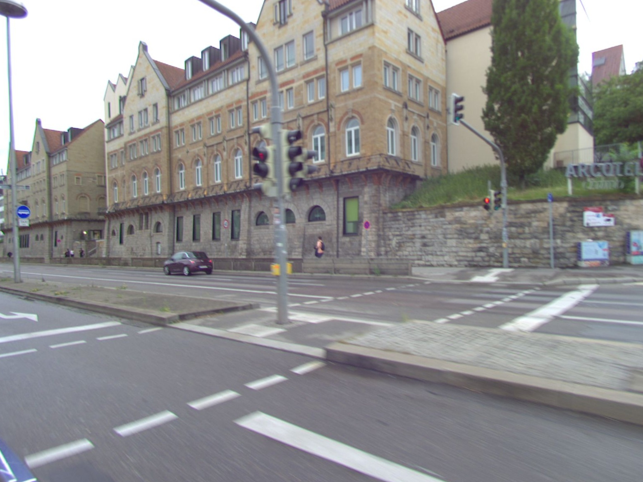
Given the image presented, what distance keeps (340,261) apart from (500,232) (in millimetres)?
7738

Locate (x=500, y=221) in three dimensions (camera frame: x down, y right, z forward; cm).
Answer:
(-89, 843, 1943)

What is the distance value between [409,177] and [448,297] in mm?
15186

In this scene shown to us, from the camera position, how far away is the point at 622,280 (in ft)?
46.2

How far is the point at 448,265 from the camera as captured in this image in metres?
21.1

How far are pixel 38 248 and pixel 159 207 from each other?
40464 millimetres

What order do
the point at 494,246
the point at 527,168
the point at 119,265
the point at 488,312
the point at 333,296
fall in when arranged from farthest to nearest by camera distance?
the point at 119,265 > the point at 527,168 > the point at 494,246 > the point at 333,296 > the point at 488,312

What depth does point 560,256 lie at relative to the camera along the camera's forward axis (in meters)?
17.9

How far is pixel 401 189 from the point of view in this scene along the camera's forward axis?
84.8 ft

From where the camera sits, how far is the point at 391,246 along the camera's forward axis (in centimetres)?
2338

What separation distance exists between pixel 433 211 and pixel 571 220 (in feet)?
20.4

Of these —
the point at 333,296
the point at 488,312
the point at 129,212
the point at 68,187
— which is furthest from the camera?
the point at 68,187

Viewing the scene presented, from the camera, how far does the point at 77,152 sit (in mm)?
60377

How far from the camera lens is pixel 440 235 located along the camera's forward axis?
70.4ft

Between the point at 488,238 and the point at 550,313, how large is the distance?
11946mm

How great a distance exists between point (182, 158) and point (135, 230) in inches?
414

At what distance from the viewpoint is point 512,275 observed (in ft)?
54.2

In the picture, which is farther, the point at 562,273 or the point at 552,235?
the point at 552,235

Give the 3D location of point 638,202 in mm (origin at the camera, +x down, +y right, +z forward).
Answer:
(-1617, 13791, 17945)

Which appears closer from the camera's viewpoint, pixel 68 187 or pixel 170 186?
pixel 170 186

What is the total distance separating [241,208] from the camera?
31.8 metres

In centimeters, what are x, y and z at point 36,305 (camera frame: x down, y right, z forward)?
(184, -843, 1220)

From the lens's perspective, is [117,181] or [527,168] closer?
[527,168]
